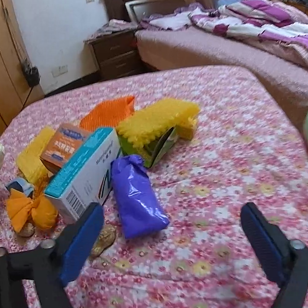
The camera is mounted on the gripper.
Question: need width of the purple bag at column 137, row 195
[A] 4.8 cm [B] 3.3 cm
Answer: [B] 3.3 cm

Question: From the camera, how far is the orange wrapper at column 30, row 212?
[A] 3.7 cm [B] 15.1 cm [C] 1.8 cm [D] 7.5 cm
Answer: [B] 15.1 cm

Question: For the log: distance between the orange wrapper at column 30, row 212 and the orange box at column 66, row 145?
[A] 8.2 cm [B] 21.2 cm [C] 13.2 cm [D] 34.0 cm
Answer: [A] 8.2 cm

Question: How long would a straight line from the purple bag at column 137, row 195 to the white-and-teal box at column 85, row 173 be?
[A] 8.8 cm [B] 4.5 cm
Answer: [B] 4.5 cm

